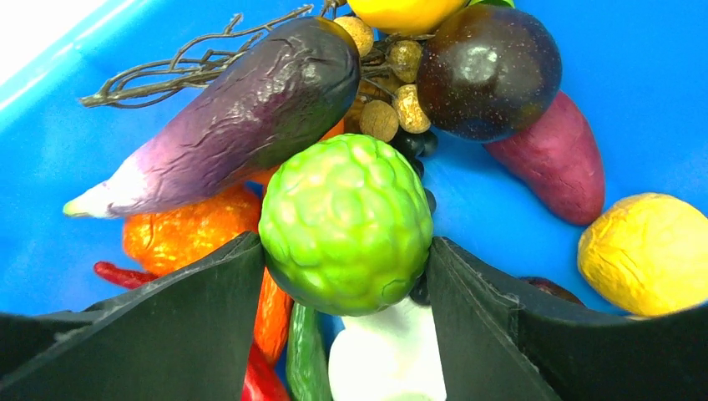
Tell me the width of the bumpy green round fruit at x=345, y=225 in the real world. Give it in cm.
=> around 6.2 cm
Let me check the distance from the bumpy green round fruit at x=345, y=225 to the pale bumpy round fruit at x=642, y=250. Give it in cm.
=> around 15.4 cm
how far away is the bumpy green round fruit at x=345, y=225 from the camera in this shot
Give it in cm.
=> around 11.7 cm
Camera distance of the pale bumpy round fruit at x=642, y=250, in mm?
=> around 172 mm
